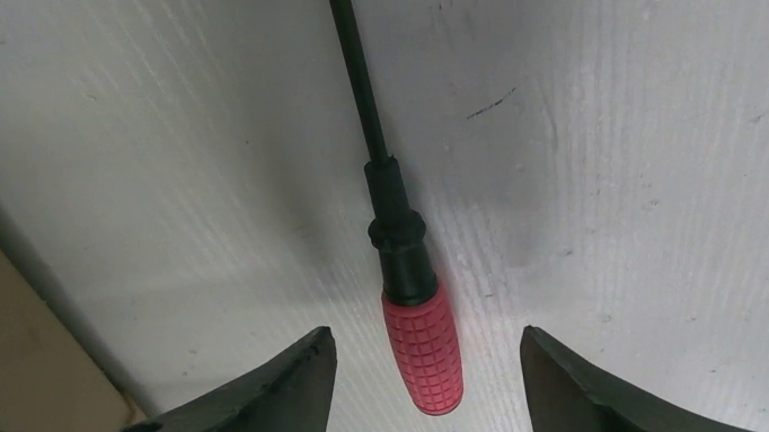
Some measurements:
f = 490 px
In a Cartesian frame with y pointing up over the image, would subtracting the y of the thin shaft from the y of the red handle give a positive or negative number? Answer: negative
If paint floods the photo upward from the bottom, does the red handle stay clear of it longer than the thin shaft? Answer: no
